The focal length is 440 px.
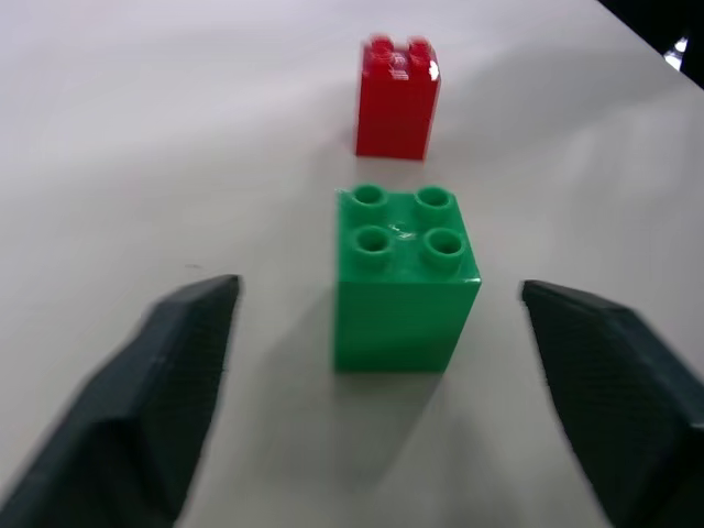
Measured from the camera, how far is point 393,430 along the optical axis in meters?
0.109

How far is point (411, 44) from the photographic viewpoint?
0.187 meters

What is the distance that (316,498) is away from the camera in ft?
0.318

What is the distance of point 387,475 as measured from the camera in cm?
10.2

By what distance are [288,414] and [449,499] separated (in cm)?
4.3

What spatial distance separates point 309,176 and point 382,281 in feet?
0.342

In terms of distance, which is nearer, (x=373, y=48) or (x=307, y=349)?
(x=307, y=349)

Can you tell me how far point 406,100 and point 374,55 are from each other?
23 millimetres

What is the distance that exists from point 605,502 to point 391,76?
16.1 centimetres

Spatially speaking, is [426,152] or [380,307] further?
[426,152]

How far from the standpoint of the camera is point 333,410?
11.2 cm

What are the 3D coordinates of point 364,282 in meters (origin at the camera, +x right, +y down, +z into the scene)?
(0.003, 0.004, 0.098)

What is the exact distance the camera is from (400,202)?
115mm

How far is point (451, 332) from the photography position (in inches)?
4.30

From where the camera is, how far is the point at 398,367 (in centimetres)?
11.9

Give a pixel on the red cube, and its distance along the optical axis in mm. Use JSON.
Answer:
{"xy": [397, 97], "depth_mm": 183}

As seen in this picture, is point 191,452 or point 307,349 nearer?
point 191,452

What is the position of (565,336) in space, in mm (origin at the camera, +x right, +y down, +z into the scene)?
(41, 14, 83)

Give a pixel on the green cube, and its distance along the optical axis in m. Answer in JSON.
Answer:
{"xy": [404, 279], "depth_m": 0.098}
